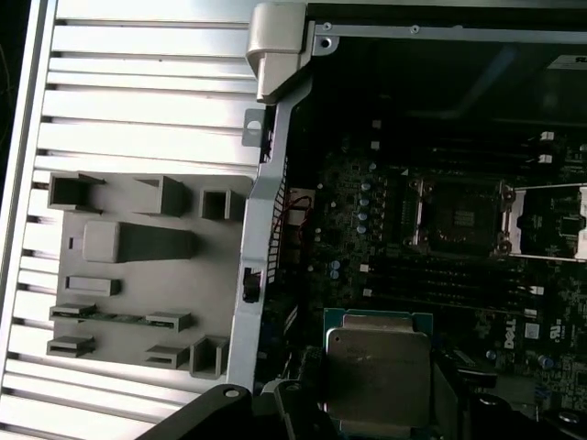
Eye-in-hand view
From the camera, how far is the cpu at (378, 352) (inches)?
=> Roughly 5.6 inches
does the camera sit more than 31 inches from point (207, 355)
True or false?
=> False
Is point (461, 27) more than 10 inches from where the picture was taken? True or false?
=> False
From this vantage point, how far off is the motherboard at (367, 211) (inches)?
=> Roughly 13.2 inches
3.9 inches: is point (492, 60) farther than that from the camera? True or false?
=> True
Say the depth of point (16, 178). Answer in inches.
=> Roughly 16.1 inches
What's the depth of point (56, 344) in this frame (inches)?
=> Roughly 14.3 inches
Compute the depth of point (425, 298) in camera coordinates. Answer in inches.
=> Roughly 12.7 inches
